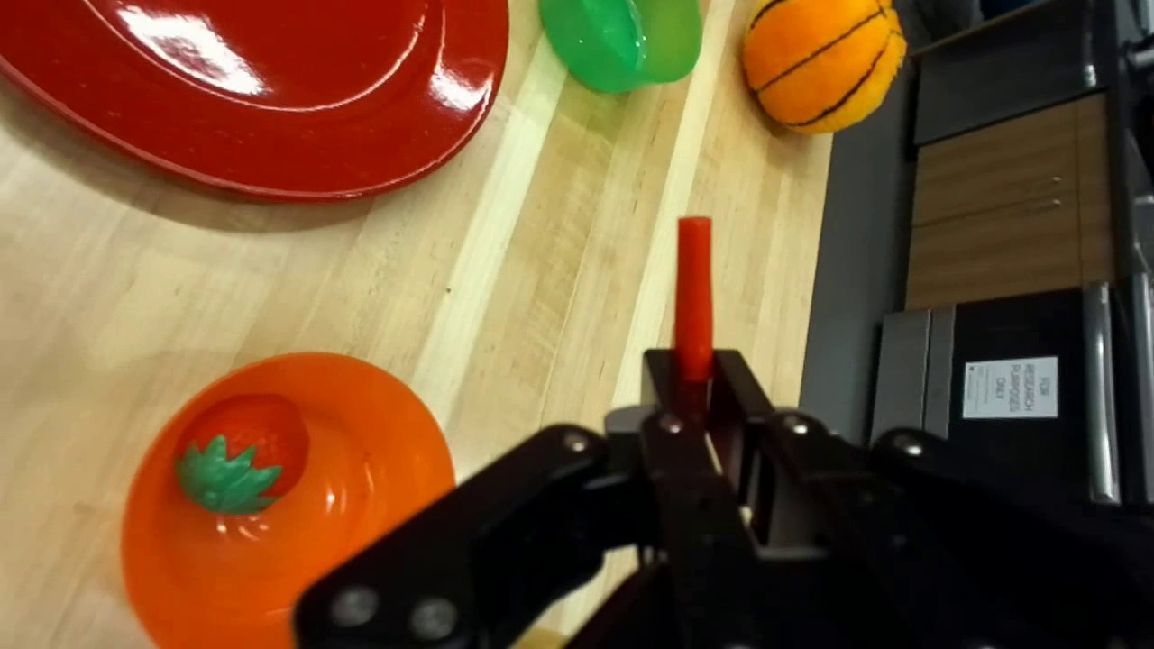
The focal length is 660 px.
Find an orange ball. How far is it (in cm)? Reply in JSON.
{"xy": [824, 59], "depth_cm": 48.9}
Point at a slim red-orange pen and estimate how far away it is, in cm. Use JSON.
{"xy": [695, 287], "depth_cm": 15.8}
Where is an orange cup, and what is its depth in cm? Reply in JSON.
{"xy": [349, 487], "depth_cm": 29.2}
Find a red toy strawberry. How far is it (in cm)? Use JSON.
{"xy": [283, 437], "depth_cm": 23.9}
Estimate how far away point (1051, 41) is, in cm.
256.1
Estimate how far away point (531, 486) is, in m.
0.10
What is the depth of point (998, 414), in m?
1.93
